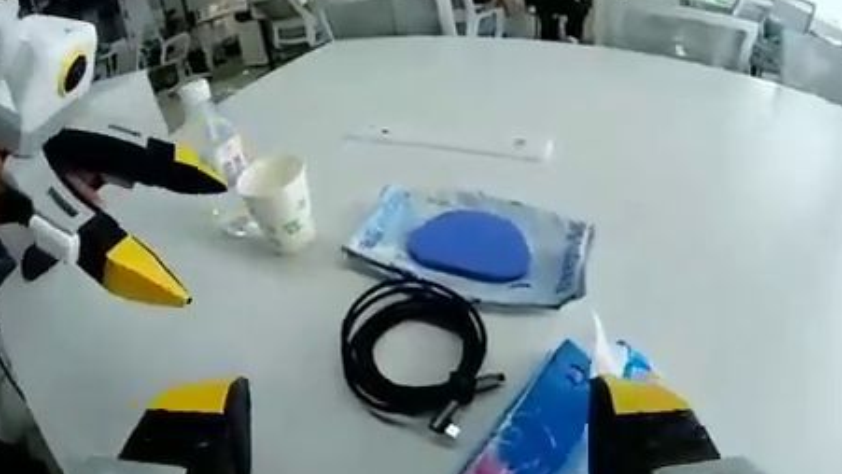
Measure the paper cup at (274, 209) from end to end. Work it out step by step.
Physical size ≈ 10.0 cm
Endpoints: (267, 156), (281, 251)
Size in pixels = √((281 − 267)² + (251 − 156)²) = 96 px
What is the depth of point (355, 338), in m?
0.29
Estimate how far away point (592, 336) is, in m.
0.27
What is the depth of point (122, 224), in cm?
49.0
